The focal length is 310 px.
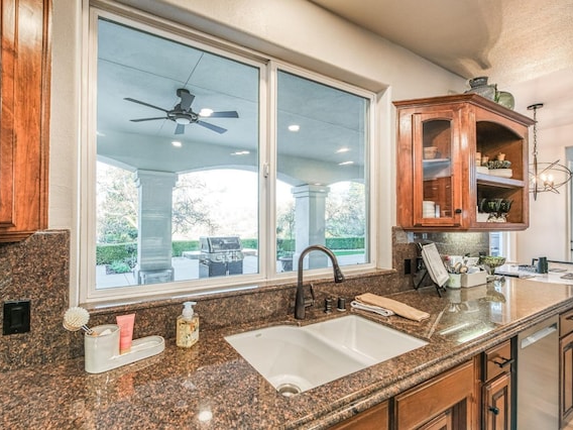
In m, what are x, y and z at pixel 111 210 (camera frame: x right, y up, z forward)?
(-0.77, 0.02, 1.34)

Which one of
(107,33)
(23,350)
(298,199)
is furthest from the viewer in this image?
(298,199)

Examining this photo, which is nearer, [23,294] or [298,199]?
[23,294]

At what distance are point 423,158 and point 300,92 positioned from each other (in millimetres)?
900

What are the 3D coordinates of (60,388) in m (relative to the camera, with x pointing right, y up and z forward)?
(-0.65, -0.49, 0.87)

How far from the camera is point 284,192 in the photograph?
182 centimetres

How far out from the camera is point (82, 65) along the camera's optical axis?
1.20m

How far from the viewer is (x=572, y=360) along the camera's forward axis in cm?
192

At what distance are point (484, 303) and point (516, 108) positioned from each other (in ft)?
10.1

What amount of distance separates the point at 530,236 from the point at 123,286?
5.49 m

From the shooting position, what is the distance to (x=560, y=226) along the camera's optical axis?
14.2 feet

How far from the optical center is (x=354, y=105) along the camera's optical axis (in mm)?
2134

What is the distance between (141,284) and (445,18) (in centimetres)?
219

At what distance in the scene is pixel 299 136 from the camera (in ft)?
6.57

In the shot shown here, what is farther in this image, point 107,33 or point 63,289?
point 107,33

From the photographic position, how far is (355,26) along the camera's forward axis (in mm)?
1862

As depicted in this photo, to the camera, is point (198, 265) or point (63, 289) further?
point (198, 265)

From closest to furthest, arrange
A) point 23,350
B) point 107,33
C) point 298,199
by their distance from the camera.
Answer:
1. point 23,350
2. point 107,33
3. point 298,199

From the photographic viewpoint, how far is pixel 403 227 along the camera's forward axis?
2.07m

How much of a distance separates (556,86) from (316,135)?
2710mm

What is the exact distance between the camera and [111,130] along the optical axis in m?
1.40

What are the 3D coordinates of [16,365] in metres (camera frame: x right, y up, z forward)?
(-0.85, -0.48, 0.97)

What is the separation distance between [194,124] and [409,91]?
1.49 meters
